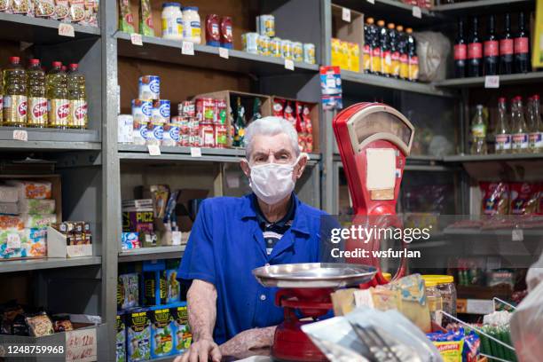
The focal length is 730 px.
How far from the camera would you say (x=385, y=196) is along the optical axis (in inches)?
90.0

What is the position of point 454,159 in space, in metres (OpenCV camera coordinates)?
(1.31, -0.15, 5.19)

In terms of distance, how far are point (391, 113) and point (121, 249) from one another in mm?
1504

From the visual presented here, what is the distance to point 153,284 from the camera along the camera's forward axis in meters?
3.64

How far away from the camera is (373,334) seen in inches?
51.6

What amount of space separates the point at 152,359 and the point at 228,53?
1.62 metres

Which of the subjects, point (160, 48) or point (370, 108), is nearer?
point (370, 108)

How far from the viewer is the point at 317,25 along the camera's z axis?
174 inches

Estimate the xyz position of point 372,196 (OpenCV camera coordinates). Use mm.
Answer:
(311, 48, 2248)

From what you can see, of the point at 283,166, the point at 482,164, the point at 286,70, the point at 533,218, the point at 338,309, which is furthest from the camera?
the point at 482,164

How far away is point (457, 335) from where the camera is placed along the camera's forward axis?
1696 millimetres

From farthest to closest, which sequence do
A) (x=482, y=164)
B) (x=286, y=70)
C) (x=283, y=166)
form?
1. (x=482, y=164)
2. (x=286, y=70)
3. (x=283, y=166)

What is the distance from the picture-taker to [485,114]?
543 centimetres

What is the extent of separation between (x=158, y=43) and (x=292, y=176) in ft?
4.39

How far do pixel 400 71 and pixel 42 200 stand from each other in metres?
2.68

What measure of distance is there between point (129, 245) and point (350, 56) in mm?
1978

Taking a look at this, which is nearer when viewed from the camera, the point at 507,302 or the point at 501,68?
the point at 507,302

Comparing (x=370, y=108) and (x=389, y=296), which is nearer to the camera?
(x=389, y=296)

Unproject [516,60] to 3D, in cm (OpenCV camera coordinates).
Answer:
(167, -82, 495)

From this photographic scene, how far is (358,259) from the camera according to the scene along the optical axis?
210 centimetres

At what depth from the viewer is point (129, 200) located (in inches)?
153

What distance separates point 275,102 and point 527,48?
1926 mm

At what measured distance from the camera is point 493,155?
5012 millimetres
